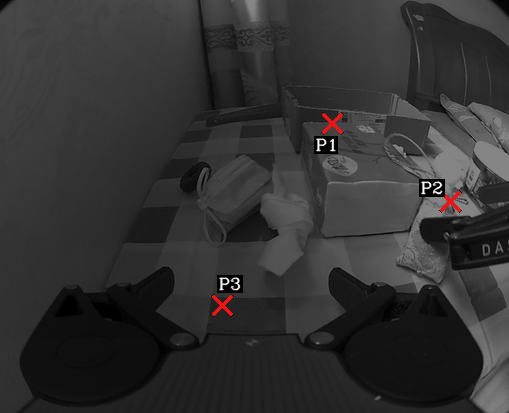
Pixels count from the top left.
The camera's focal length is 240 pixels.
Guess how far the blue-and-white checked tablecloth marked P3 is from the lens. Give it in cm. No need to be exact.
17

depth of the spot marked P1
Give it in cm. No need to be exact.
26

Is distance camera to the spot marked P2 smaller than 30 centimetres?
yes

